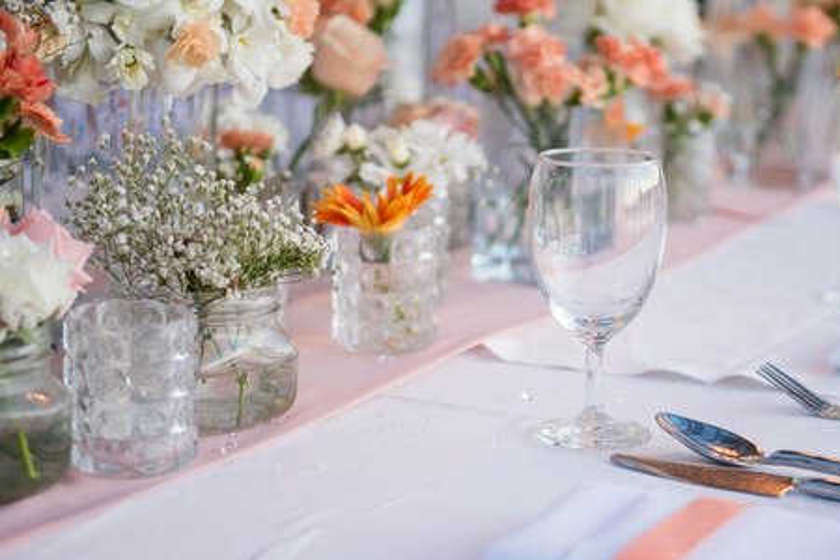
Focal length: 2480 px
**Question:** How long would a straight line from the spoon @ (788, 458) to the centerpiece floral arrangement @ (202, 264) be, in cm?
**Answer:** About 32.4 cm, straight-line.

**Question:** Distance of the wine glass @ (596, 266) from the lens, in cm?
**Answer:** Roughly 128.0 cm from the viewpoint.

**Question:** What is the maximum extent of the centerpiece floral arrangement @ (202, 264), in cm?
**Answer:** Somewhere around 16.8 cm.

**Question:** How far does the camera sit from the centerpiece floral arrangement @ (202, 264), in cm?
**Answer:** Somewhere near 130.4 cm.

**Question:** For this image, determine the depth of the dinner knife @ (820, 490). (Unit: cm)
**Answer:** Roughly 124.0 cm.

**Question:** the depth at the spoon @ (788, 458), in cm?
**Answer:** Somewhere near 128.1 cm.

